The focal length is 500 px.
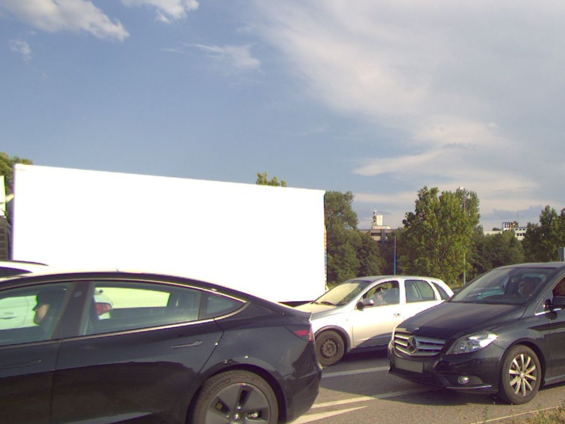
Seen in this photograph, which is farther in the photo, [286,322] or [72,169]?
[72,169]

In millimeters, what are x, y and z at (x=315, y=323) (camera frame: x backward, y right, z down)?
(-4067, 279, 887)

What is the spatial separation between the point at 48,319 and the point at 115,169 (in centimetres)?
694

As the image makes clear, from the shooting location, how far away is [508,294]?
22.6 feet

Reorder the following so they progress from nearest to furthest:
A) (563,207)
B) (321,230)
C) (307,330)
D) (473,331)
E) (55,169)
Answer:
(307,330) → (473,331) → (55,169) → (321,230) → (563,207)

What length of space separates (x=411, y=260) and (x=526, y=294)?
3496cm

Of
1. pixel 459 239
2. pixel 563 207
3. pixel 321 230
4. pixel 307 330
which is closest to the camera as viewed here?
pixel 307 330

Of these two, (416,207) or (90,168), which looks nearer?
(90,168)

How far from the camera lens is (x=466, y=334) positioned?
5.06m

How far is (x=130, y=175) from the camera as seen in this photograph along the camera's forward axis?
412 inches

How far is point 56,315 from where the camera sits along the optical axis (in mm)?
3646

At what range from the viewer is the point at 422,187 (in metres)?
41.6

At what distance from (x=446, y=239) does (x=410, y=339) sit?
116 feet

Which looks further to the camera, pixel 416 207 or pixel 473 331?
pixel 416 207

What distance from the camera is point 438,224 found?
40.8 meters

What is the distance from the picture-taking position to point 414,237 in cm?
3917

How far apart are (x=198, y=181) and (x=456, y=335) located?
705 cm

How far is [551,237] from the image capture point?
46.6 metres

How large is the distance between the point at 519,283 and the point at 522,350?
1.95 metres

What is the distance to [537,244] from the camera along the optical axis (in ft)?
146

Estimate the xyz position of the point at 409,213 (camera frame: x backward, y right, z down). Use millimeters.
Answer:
(-41251, 10860, 99)

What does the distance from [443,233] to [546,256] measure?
13.5m

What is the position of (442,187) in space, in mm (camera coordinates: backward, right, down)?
(-41206, 13665, -2098)
